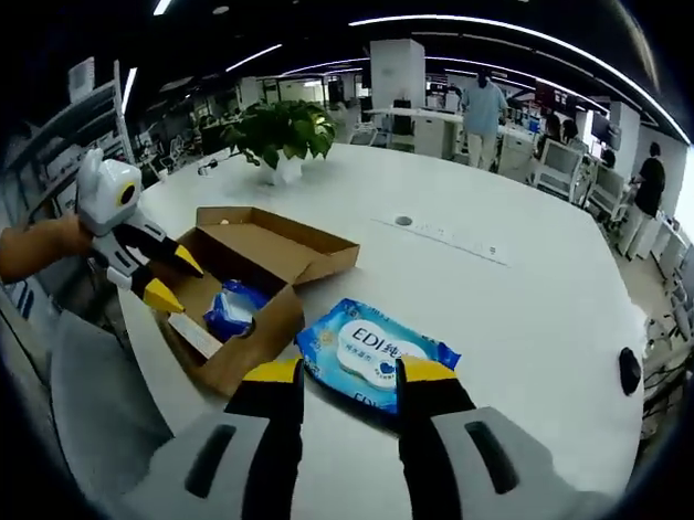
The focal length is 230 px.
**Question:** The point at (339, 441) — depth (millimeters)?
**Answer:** 201 millimeters.

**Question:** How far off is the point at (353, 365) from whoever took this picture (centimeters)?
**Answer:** 23.0 centimeters.

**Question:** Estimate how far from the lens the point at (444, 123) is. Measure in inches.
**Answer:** 96.0 inches.

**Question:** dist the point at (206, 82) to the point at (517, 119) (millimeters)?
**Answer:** 7568 millimeters.

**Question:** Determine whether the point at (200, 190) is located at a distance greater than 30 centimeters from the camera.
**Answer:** Yes.

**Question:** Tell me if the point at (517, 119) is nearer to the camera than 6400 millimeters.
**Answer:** Yes.

